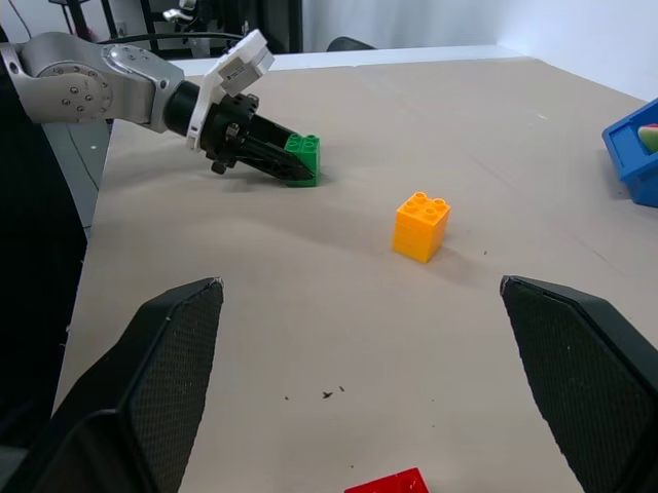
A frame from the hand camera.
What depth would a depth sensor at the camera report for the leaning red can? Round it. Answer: There isn't a leaning red can in this view.
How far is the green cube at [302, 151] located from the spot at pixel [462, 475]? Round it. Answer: Measured point to point, the green cube at [302, 151] and the spot at pixel [462, 475] are 29 centimetres apart.
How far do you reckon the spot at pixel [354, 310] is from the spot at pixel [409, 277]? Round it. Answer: The distance of the spot at pixel [354, 310] from the spot at pixel [409, 277] is about 5 centimetres.
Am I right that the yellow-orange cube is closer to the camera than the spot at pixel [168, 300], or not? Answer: No.
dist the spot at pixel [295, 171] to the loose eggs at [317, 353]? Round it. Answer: I'd need a view that shows the loose eggs, and this one doesn't.
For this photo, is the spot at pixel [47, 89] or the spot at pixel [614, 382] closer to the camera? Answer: When the spot at pixel [47, 89] and the spot at pixel [614, 382] are compared by distance to the camera, the closer is the spot at pixel [614, 382].
